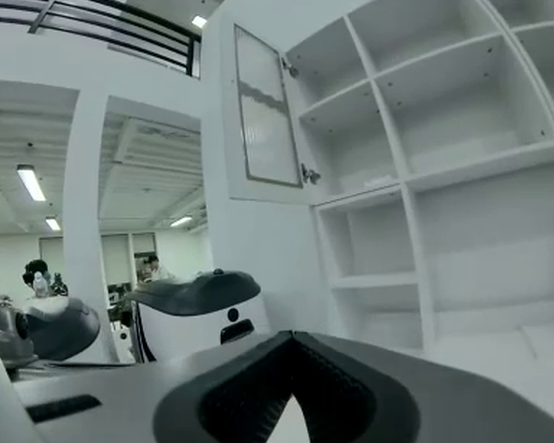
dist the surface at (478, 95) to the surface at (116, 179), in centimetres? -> 408.6 centimetres
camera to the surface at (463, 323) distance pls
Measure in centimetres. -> 54.4 centimetres
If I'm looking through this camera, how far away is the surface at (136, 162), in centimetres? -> 272.1 centimetres
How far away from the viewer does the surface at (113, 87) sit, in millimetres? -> 1337 millimetres
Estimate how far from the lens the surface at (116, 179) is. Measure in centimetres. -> 303.0 centimetres
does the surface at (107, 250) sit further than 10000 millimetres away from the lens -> No
